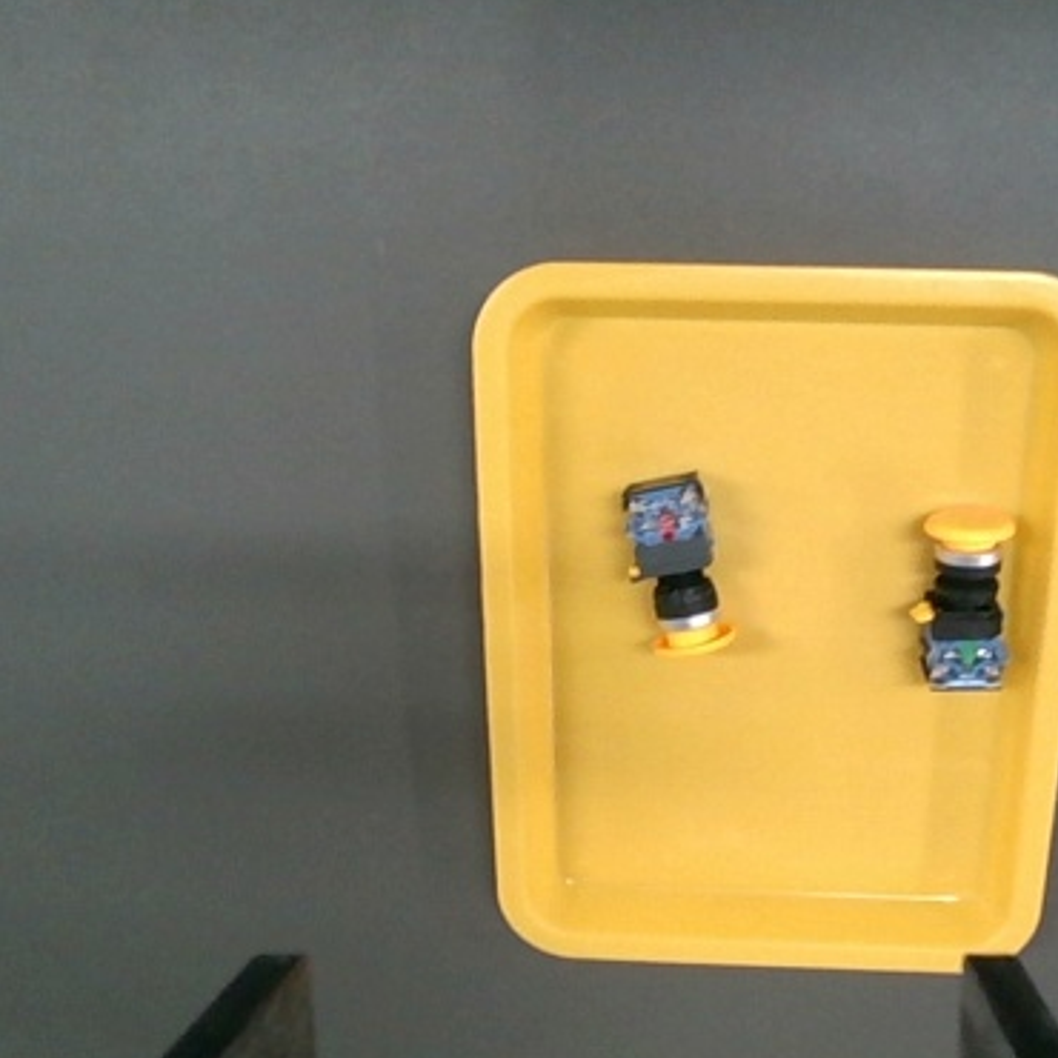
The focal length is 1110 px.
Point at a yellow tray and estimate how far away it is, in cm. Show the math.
Location: (773, 799)
Opposite edges: (776, 961), (794, 269)
Span in pixels = √((794 − 776)² + (961 − 269)²) = 692 px
Physical span ≈ 33.1 cm
Distance from the camera = focal length × physical span ÷ span in pixels = 1110 × 33.1 ÷ 692 = 53.1 cm
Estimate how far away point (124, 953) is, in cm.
60.1
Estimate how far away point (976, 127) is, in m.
0.457
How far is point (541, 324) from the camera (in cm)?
47.9
